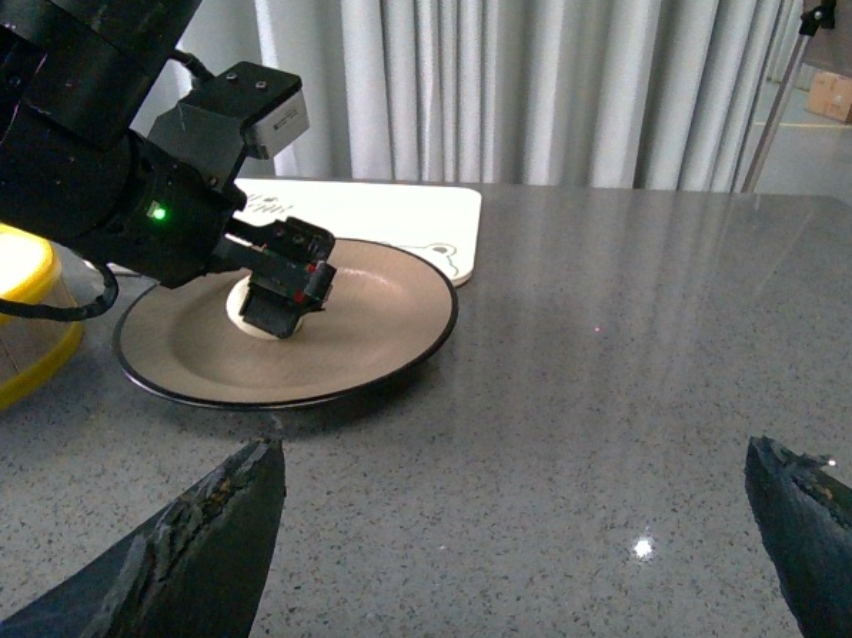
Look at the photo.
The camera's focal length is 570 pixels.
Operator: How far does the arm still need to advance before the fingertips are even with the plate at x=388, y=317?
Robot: Roughly 28.9 cm.
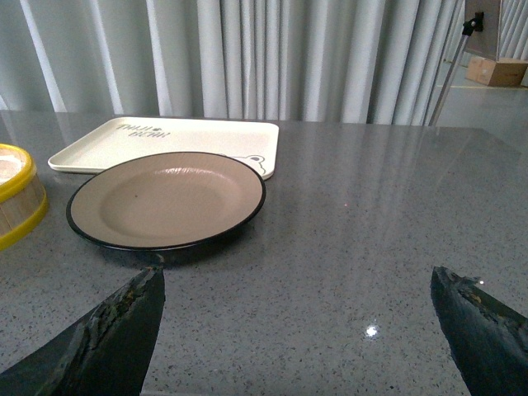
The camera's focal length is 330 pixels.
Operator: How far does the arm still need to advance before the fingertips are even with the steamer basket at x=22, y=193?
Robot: Roughly 25.4 cm.
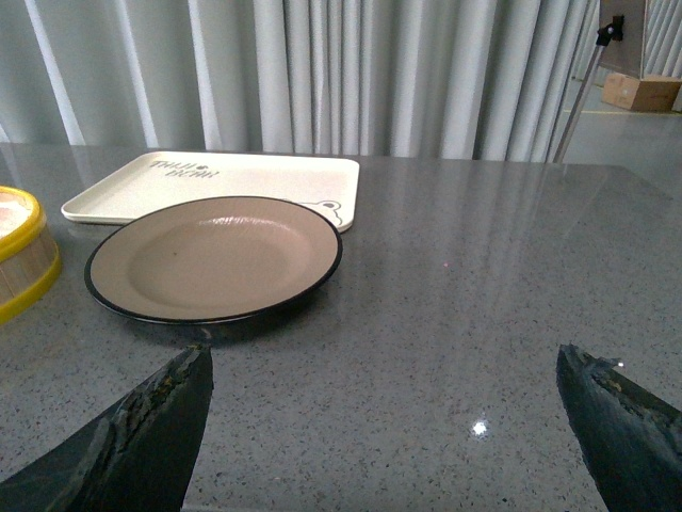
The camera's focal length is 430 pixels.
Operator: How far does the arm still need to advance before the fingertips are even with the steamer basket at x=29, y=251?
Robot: Roughly 25.4 cm.
